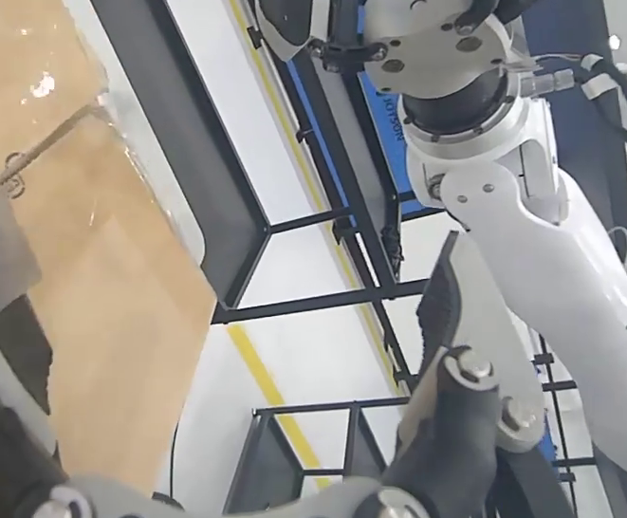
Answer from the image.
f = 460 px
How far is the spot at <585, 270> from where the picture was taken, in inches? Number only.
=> 13.8
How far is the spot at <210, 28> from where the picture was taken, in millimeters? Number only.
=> 2171
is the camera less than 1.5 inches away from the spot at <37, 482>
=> no
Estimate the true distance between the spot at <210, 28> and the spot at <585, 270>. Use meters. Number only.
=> 2.280
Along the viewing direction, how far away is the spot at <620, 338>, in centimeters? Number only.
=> 36.5
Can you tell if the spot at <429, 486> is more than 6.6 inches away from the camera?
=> no
